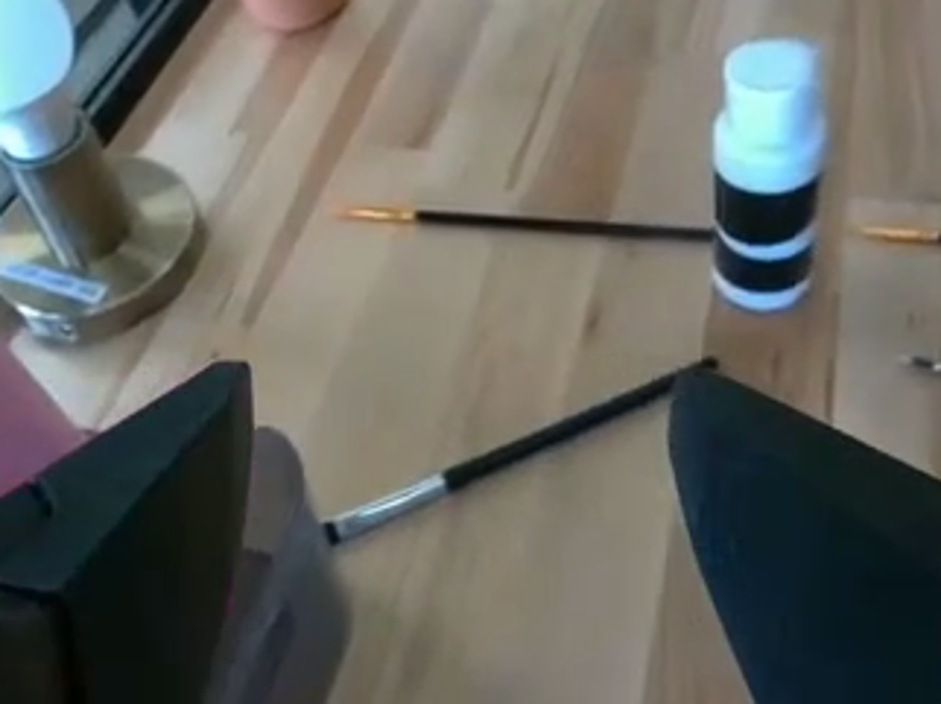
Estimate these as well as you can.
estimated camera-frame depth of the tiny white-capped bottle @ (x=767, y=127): 11 inches
